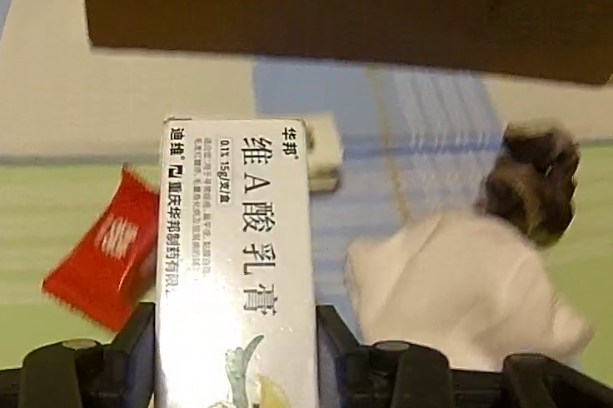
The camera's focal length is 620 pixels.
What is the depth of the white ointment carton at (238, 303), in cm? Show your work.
Physical span ≈ 3.6 cm
Opposite edges: (156, 302), (315, 304)
Span in the image = sqrt((315 - 156)^2 + (304 - 302)^2) = 159 px
Distance = focal length * physical span / span in the image = 620 * 3.6 / 159 = 14.0 cm
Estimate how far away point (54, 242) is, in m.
0.28
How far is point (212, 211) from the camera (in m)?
0.15
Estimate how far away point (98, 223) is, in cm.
26.4
